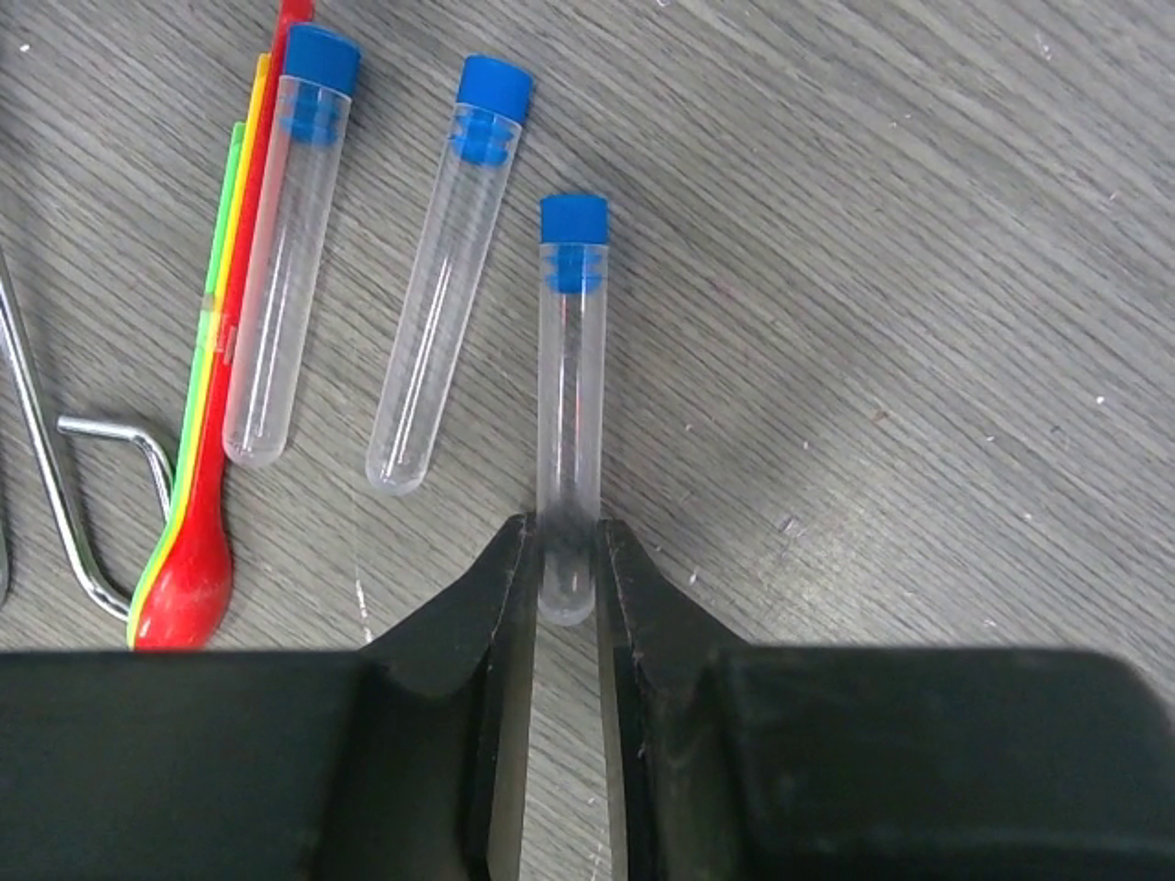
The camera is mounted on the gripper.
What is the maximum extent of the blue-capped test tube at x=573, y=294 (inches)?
Approximately 3.4 inches
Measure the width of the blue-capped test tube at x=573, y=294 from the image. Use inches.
Approximately 0.5 inches
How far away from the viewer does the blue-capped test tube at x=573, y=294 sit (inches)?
Approximately 5.4 inches
